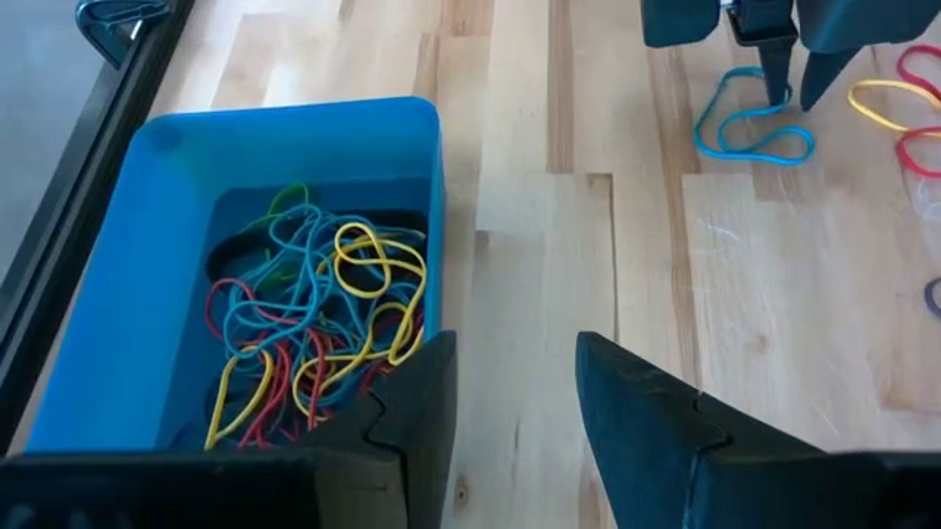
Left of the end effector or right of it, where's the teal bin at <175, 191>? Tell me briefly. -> To grasp the teal bin at <175, 191>, the jaws have to slide left.
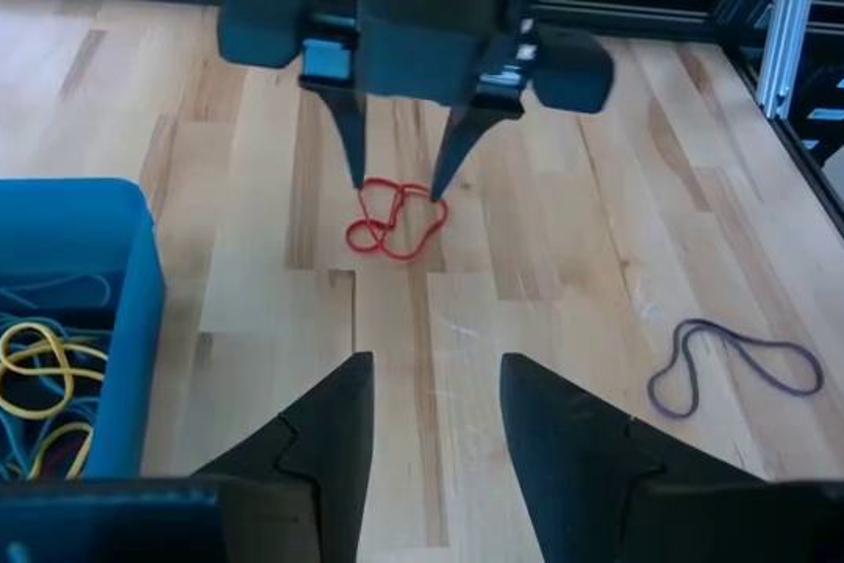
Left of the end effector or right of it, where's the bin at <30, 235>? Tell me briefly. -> To grasp the bin at <30, 235>, the jaws have to slide left.
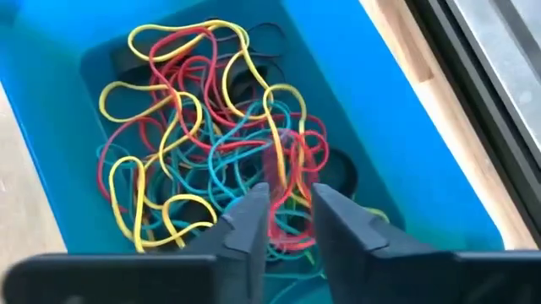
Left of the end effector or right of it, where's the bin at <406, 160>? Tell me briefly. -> To grasp the bin at <406, 160>, the jaws have to slide right.
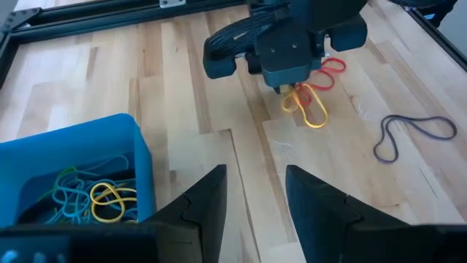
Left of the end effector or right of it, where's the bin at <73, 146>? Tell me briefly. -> To grasp the bin at <73, 146>, the jaws have to slide left.
